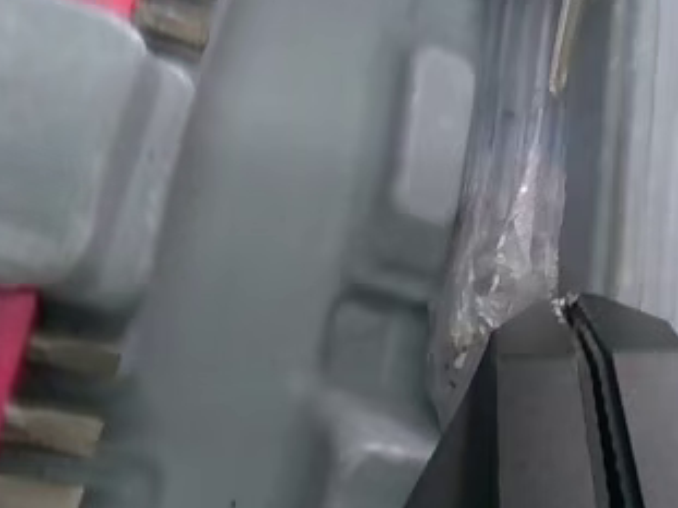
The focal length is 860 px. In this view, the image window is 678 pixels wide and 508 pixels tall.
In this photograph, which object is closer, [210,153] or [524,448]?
[524,448]

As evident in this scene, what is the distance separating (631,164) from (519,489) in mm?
64

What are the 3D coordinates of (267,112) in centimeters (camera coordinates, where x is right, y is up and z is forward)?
(-0.9, 1.8, 11.1)

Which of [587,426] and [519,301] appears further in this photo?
[519,301]

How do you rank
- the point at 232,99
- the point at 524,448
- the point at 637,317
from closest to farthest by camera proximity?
the point at 524,448
the point at 637,317
the point at 232,99

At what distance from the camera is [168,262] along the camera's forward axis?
0.334 ft

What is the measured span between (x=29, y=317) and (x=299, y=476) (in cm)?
3.3

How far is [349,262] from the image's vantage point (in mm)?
109

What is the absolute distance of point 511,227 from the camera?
11.5 centimetres

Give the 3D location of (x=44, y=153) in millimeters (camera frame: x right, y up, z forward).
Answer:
(-28, 10, 90)

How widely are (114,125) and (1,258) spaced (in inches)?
0.68

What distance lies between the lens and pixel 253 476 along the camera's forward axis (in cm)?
9.8

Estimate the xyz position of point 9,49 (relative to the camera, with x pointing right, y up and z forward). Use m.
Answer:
(-0.032, 0.020, 0.091)

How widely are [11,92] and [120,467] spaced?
40 millimetres

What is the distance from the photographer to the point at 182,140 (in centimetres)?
10.6

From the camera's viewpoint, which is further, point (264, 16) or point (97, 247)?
point (264, 16)

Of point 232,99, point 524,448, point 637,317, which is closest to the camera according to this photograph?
point 524,448

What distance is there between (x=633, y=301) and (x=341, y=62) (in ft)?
0.164

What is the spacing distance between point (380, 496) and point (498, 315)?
0.026m

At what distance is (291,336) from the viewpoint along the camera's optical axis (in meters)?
0.104

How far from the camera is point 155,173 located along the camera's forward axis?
96 millimetres

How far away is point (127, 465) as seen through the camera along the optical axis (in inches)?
3.76

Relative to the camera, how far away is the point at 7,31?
0.092 meters
